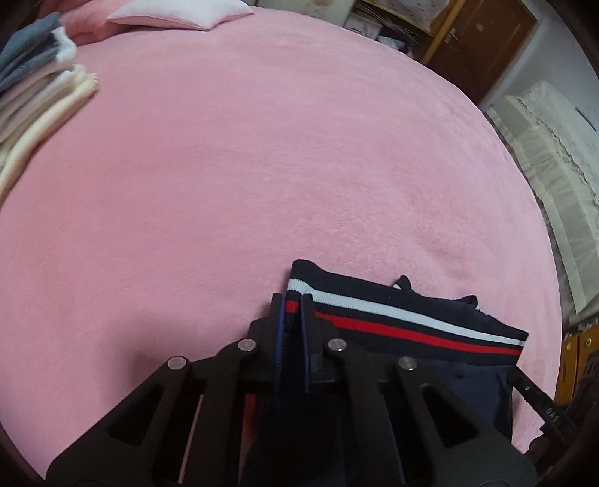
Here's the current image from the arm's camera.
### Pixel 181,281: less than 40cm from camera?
Yes

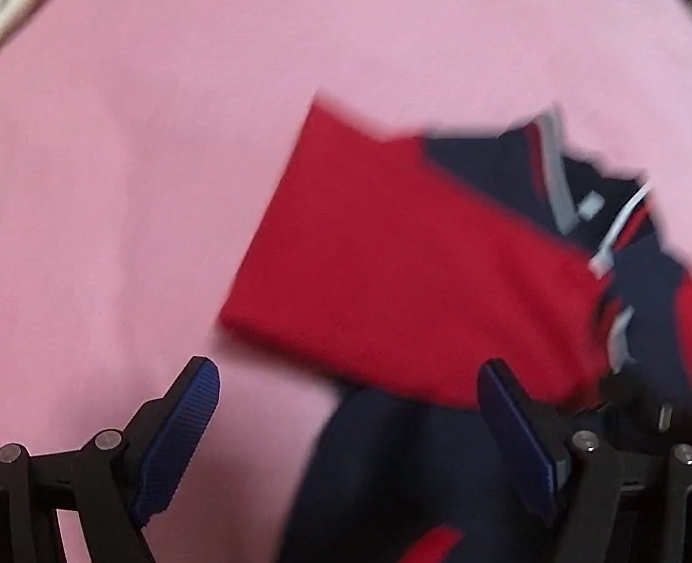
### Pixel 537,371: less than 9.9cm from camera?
No

